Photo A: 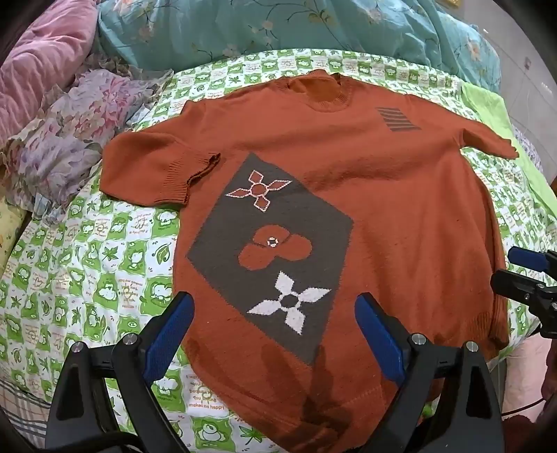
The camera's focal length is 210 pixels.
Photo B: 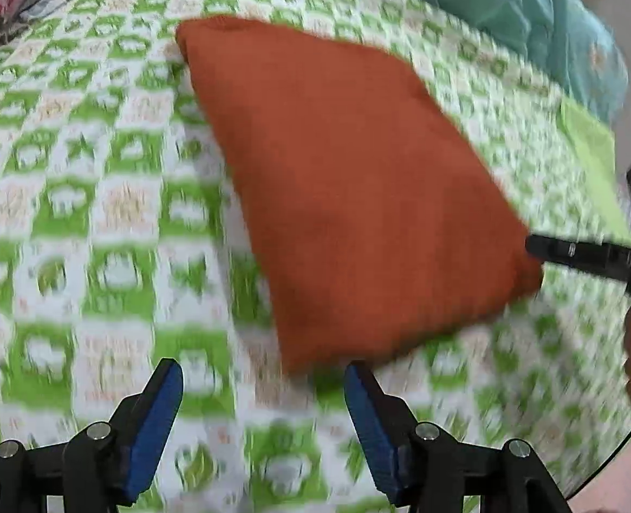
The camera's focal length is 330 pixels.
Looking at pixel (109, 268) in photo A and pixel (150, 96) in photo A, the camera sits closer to pixel (109, 268) in photo A.
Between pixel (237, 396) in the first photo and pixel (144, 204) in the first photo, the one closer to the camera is pixel (237, 396) in the first photo.
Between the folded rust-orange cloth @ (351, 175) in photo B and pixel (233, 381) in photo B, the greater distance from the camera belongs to the folded rust-orange cloth @ (351, 175) in photo B.
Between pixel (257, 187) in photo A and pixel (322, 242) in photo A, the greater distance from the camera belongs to pixel (257, 187) in photo A.
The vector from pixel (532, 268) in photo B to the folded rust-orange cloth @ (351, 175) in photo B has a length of 7.5 in.
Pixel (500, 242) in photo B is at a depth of 9.6 in.
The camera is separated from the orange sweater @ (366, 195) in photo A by 9.5 in.
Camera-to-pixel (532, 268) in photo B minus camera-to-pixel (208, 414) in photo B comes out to 4.6 in.
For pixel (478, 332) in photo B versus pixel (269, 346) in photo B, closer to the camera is pixel (269, 346) in photo B.
